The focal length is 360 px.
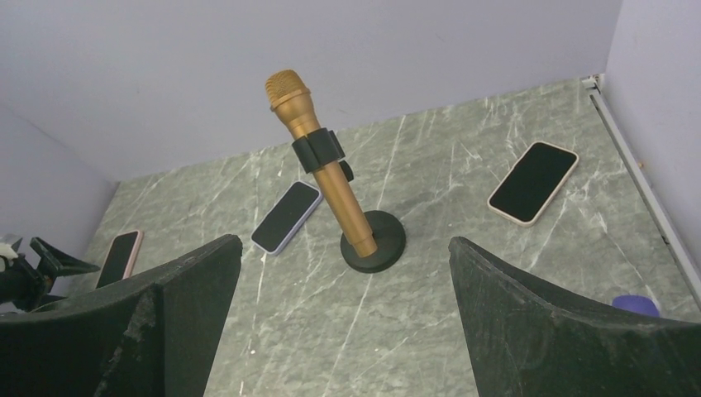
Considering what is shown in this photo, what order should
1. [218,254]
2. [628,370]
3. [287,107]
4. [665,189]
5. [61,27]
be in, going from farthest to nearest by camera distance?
[61,27] > [665,189] > [287,107] > [218,254] > [628,370]

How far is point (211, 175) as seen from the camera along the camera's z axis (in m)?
0.84

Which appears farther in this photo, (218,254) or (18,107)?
(18,107)

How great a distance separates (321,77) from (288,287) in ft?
1.28

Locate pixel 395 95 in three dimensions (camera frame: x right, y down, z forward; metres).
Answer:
(0.076, -0.200, 0.707)

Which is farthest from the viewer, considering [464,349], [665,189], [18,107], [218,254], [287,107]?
[18,107]

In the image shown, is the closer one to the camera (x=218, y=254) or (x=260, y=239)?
(x=218, y=254)

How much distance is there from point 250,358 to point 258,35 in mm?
534

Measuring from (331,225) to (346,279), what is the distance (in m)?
0.11

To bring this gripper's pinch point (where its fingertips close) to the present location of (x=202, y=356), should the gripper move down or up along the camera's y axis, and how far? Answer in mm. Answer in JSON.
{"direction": "down", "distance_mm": 32}

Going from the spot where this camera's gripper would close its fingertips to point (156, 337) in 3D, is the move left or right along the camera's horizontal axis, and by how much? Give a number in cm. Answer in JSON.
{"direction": "left", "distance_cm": 4.4}

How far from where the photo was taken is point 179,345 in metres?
0.10

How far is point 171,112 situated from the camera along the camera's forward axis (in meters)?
0.77

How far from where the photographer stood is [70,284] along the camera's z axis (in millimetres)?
792

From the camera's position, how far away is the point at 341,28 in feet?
1.97

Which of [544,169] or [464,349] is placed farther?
[544,169]

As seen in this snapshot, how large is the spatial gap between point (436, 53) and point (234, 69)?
37.4 cm

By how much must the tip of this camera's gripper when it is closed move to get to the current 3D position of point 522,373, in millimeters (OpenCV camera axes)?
(44, 22, -67)

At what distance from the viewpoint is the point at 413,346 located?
1.600 feet

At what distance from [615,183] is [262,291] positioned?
0.58m

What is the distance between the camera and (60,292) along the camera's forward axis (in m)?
0.79

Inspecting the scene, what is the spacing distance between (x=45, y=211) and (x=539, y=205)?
3.370 feet

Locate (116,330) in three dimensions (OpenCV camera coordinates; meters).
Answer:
(-0.050, 0.028, 0.074)

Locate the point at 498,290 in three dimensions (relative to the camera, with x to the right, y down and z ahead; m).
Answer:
(0.038, 0.025, 0.096)

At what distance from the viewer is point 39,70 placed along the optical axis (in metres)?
0.70

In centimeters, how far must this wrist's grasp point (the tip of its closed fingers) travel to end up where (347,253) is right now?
44.6

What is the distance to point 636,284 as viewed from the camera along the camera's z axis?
44.1cm
